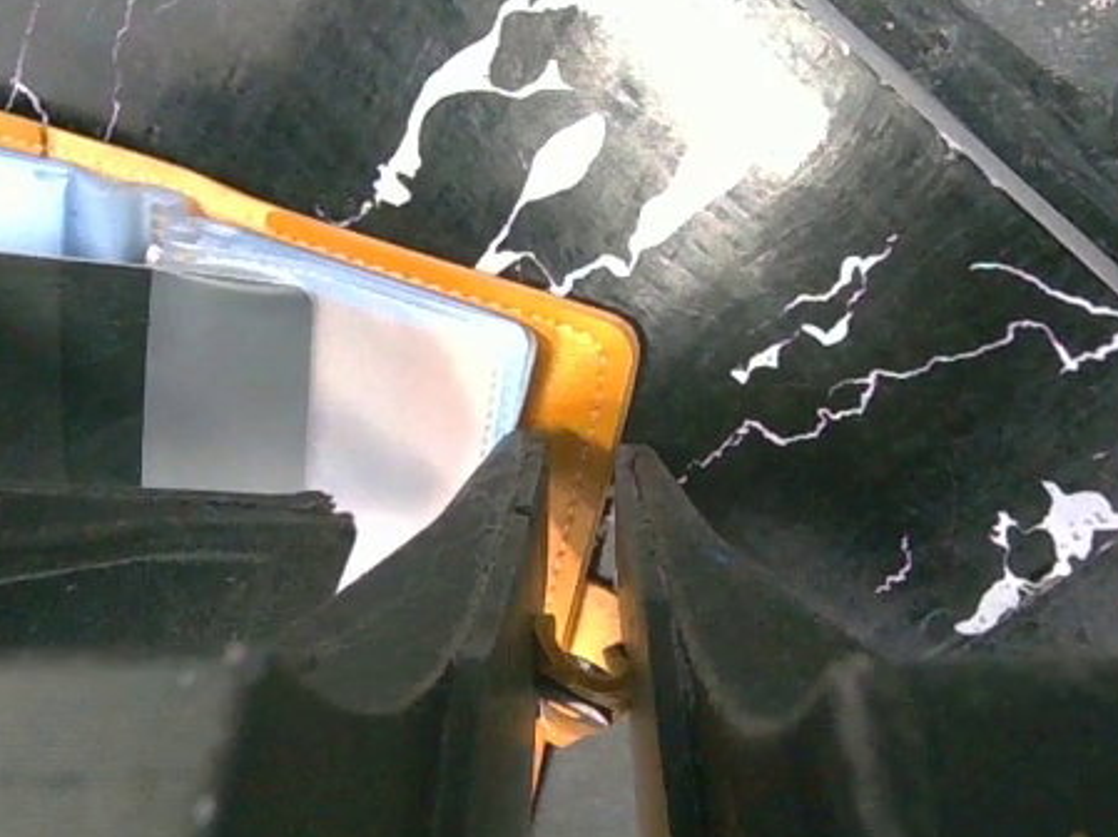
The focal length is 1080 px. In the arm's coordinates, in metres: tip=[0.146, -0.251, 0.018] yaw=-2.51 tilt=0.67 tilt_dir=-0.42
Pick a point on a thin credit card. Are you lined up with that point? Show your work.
Thin credit card: at (113, 374)
Going straight down, the gripper lands at: (581, 461)
Gap right in the picture ≈ -0.065 m
Gap up in the picture ≈ 0.010 m
Picture right, in the arm's axes = (cos(yaw), sin(yaw)) = (cos(-2.51), sin(-2.51)) = (-0.807, -0.590)
Picture up, in the arm's axes = (-sin(yaw), cos(yaw)) = (0.590, -0.807)
Move = gap right × picture right + gap up × picture up = -0.065 × (-0.807, -0.590) + 0.010 × (0.590, -0.807) = (0.058, 0.030) m
Goal = tip + move = (0.146, -0.251) + (0.058, 0.030) = (0.204, -0.221) m
Distance to move = √(0.058² + 0.030²) = 0.065 m
Lined up (within 0.02 m)? 0.065 ≥ 0.02, so no
